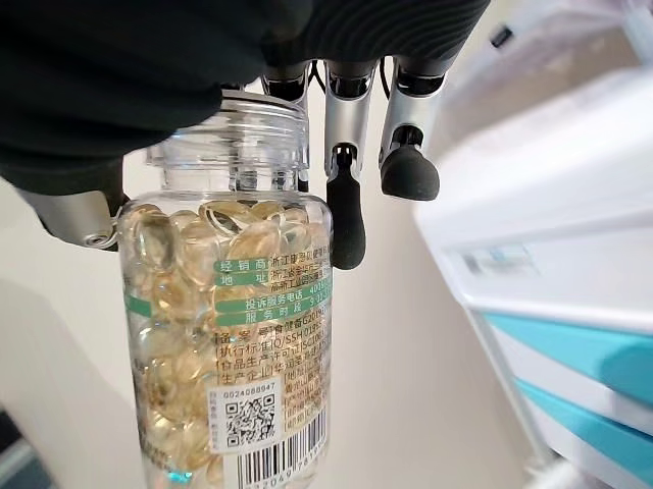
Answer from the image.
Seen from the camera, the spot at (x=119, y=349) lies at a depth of 52.4 cm.
